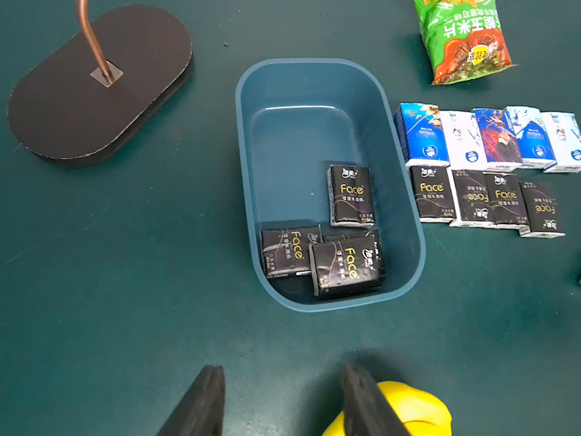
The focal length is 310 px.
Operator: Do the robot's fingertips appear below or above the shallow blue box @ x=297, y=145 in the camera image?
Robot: below
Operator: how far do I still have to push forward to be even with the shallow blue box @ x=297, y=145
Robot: 11.6 in
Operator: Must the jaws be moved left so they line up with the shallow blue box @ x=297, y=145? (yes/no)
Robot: no
